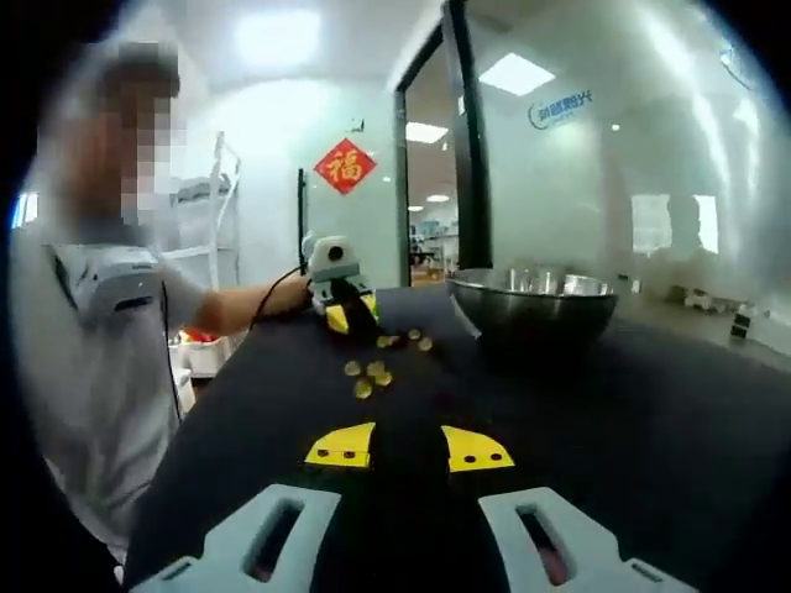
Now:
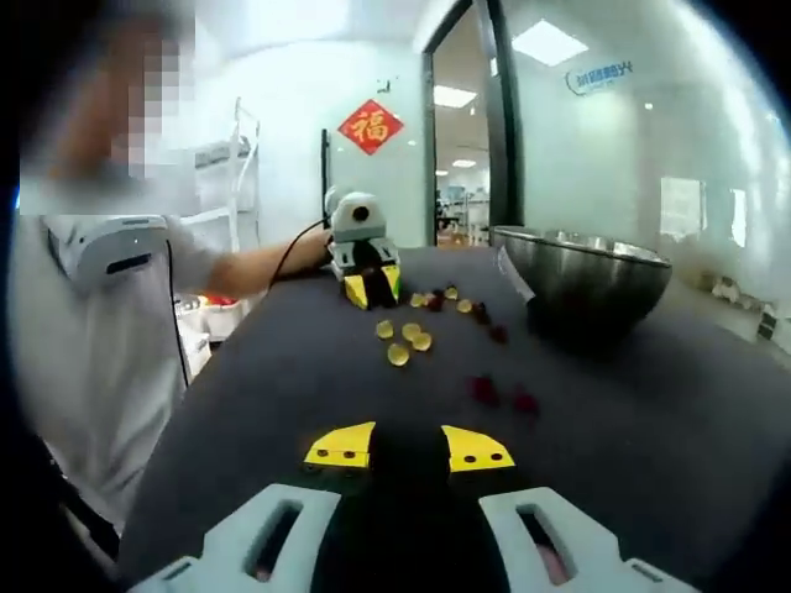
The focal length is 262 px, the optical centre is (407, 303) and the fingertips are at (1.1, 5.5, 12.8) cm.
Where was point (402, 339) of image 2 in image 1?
[368, 376]
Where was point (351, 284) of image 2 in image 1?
[332, 314]
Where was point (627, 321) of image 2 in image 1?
[577, 351]
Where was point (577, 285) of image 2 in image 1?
[523, 324]
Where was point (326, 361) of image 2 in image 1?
[307, 390]
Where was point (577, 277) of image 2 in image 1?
[522, 317]
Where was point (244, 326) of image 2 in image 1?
[232, 359]
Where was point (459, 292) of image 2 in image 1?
[423, 331]
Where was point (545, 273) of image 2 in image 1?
[492, 316]
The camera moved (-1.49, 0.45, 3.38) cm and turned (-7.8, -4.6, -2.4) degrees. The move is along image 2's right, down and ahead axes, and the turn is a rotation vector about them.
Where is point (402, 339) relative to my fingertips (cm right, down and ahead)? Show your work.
In image 1: (368, 376)
Lens distortion: too large to triangulate
Depth ≈ 21.8 cm
Right of the camera = (x − centre x) × depth ÷ focal length = (402 − 407) × 21.8 ÷ 262 = -0.4 cm
Down from the camera = (y − centre y) × depth ÷ focal length = (339 − 303) × 21.8 ÷ 262 = 3.0 cm
From the fingertips = (right, down, depth) − fingertips = (-0.4, 3.0, 21.8) − (1.1, 5.5, 12.8) = (-1.5, -2.5, 9.0) cm
Between the fingers? no
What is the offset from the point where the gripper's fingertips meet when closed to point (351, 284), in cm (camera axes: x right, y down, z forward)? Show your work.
In image 1: (332, 314)
Lens distortion: small
Without the rotation = (332, 314) rotated by (7.8, 4.6, 2.4) degrees = (354, 276)
Shift in y = 276 − 284 = -8 px, too small to triangulate
Depth ≈ 29.4 cm
Right of the camera = (x − centre x) × depth ÷ focal length = (351 − 407) × 29.4 ÷ 262 = -6.3 cm
Down from the camera = (y − centre y) × depth ÷ focal length = (284 − 303) × 29.4 ÷ 262 = -2.1 cm
From the fingertips = (right, down, depth) − fingertips = (-6.3, -2.1, 29.4) − (1.1, 5.5, 12.8) = (-7.4, -7.6, 16.6) cm
Between the fingers? no
